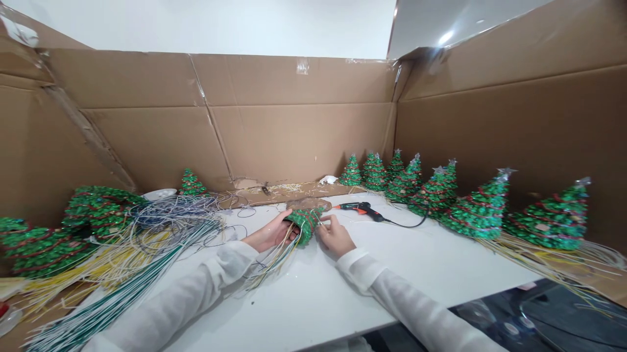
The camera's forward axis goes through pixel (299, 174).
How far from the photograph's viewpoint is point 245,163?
646 millimetres

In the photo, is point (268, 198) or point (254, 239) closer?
point (254, 239)

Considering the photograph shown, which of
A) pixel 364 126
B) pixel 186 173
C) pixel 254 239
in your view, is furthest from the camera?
pixel 364 126

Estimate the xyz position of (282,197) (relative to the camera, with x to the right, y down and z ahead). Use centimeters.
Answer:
(-6.8, 12.2, 61.4)

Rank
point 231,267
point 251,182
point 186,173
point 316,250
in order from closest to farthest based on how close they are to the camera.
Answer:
point 231,267 < point 316,250 < point 186,173 < point 251,182

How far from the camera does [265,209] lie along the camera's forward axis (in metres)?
0.543

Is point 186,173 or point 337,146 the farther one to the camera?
point 337,146

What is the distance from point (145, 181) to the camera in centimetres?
60.7

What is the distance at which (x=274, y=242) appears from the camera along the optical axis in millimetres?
350

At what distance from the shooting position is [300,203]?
0.554 m

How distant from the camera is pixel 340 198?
1.944 feet

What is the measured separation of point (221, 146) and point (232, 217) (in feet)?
1.153

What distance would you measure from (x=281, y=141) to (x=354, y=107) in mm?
346

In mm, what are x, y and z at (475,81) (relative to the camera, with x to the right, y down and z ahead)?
(505, -356, 442)

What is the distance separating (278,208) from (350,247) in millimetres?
290

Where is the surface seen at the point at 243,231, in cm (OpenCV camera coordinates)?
(-15.3, 20.9, 42.4)

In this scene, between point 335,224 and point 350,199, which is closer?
point 335,224

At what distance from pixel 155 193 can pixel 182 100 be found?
469 mm

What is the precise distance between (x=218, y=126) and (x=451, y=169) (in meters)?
0.800

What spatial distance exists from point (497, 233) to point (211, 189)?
89.8cm

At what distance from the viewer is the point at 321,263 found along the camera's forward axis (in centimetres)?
33.0

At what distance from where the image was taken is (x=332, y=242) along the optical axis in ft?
1.053

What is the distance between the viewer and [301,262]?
32.8cm
